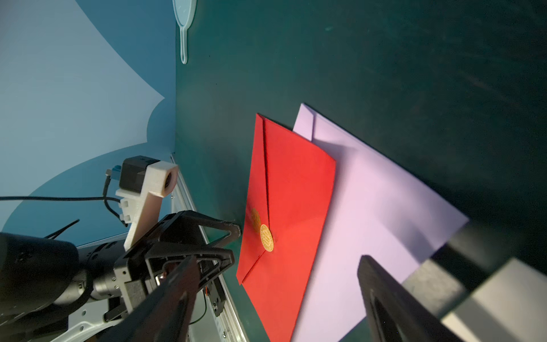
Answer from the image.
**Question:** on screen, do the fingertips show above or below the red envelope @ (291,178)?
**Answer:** below

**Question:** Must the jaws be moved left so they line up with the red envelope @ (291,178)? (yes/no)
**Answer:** no

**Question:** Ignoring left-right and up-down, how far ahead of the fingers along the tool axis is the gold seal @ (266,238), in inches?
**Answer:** 3.4

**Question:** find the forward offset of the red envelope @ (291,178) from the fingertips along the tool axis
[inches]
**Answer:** 3.0

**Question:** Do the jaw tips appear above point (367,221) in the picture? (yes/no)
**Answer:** no

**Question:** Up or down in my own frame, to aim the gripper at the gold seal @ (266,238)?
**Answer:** down

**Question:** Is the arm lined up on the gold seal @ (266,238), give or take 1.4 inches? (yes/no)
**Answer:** no

